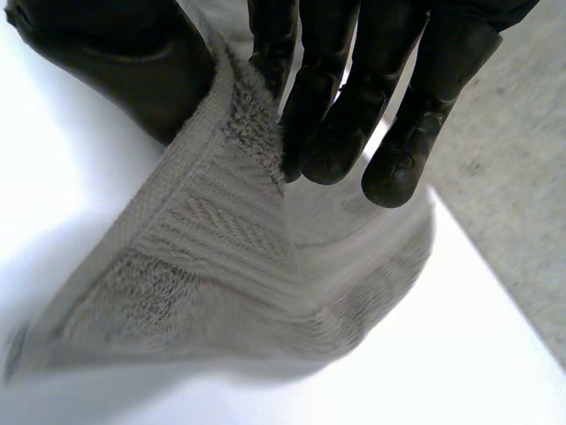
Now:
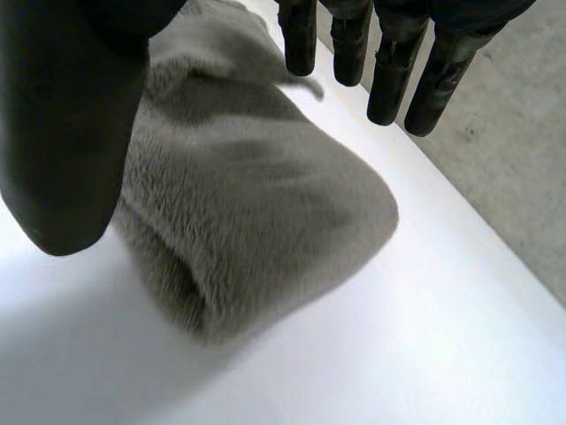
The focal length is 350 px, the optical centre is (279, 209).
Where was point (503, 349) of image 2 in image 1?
[481, 385]
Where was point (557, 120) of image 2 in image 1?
[562, 164]
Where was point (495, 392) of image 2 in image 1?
out of view
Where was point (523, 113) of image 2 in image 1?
[529, 153]
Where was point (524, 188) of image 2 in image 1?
[524, 227]
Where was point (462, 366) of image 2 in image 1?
[435, 395]
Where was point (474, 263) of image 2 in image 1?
[463, 295]
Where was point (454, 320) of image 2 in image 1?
[433, 348]
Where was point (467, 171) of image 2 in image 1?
[469, 204]
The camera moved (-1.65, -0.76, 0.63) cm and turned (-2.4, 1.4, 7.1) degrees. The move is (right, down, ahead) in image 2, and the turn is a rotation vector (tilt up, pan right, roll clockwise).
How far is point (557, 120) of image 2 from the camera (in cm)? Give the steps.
In image 1: (562, 164)
Lens distortion: small
With the camera's turn undone = (562, 164) rotated by (2.4, -1.4, -7.1) degrees = (542, 116)
Shift in x = 542 - 557 = -15 px
Pixels from centre = 542 - 279 = 263 px
Depth = (focal length * move right - pixels from centre * move ahead) / shift = (350 * (-1.65) - 263 * 0.63) / (-15) = (-577.5 - 165.69) / (-15) = -743.19 / (-15) = 49.5 cm
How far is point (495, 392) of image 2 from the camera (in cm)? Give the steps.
In image 1: out of view, so can't triangulate
Depth by eye: about 33.2 cm
